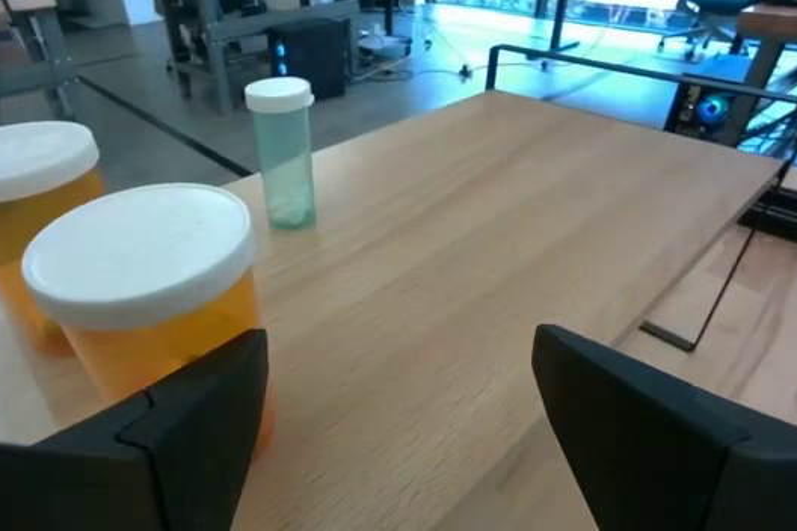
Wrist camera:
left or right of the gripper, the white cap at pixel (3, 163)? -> left
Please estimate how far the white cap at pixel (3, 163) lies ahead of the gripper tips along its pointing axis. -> 38 millimetres
